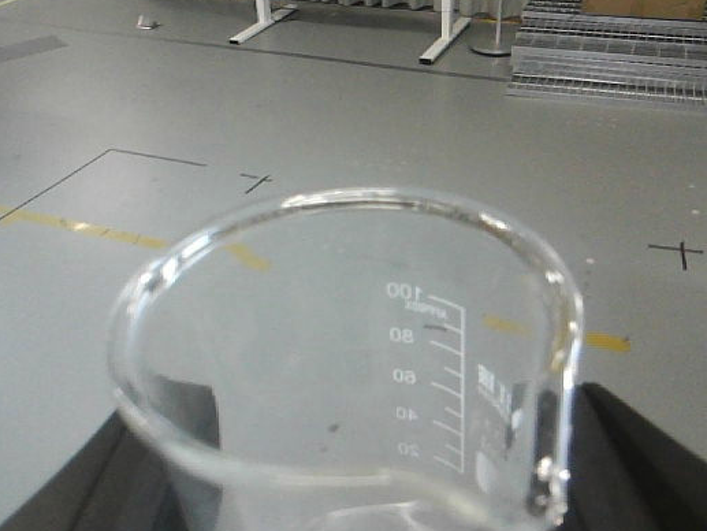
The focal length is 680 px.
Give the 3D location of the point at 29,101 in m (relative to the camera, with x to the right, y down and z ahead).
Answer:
(-1.402, -0.710, 2.958)

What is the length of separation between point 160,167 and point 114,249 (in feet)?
1.678

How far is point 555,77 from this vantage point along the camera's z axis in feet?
9.249

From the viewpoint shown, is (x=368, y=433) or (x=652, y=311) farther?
(x=652, y=311)

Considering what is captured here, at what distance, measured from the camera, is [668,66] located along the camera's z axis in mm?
2673

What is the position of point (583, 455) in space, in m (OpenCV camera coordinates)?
(0.038, 0.031, 0.112)

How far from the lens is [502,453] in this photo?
5.19 inches

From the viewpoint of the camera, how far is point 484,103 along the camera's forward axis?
271.8cm

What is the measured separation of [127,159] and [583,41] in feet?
6.264

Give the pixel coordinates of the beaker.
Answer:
[341,357]

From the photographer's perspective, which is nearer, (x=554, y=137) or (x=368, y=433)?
(x=368, y=433)

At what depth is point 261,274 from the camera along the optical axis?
0.149 m

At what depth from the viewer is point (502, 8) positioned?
3.398m

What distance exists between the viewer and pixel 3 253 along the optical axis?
198.8cm

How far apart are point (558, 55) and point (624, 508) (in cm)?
297.1

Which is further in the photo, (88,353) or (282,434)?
(88,353)

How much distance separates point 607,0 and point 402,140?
3.814 feet

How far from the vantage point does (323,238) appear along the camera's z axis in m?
0.151
